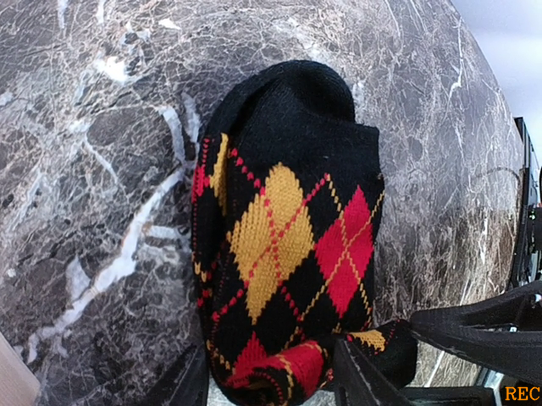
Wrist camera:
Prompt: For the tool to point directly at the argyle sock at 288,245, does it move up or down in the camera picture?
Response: up

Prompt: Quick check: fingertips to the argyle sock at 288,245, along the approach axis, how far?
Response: 25 mm

